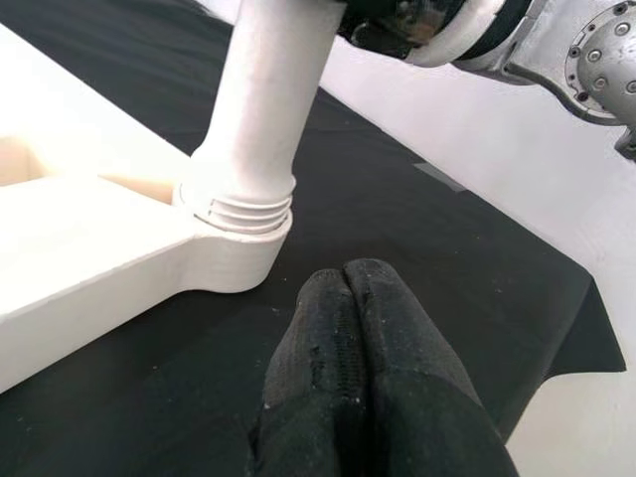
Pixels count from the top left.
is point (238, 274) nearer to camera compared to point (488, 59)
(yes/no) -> no
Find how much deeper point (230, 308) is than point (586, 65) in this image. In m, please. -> 0.051
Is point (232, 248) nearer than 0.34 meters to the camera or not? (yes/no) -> yes
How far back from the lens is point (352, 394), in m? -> 0.061
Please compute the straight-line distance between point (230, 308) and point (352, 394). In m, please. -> 0.183
